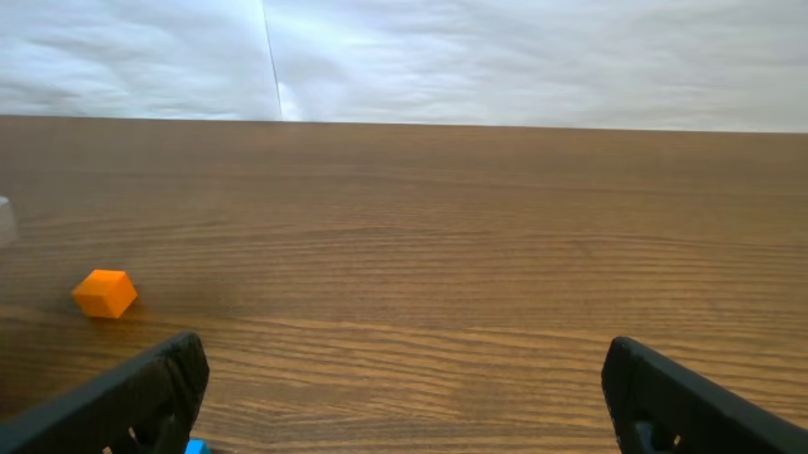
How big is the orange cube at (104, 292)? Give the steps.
Actual size ~ 3.7 cm
Opposite edges: (88, 276), (123, 310)
Apparent size = sqrt((123 - 88)**2 + (310 - 276)**2) = 49 px
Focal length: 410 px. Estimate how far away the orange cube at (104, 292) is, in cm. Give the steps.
Depth = focal length * actual size / apparent size = 410 * 3.7 / 49 = 31.0 cm
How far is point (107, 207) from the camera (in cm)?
44.6
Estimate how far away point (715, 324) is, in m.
0.311
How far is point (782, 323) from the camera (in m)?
0.311
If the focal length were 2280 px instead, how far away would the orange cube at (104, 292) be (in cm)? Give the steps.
Depth = focal length * actual size / apparent size = 2280 * 3.7 / 49 = 172.2 cm
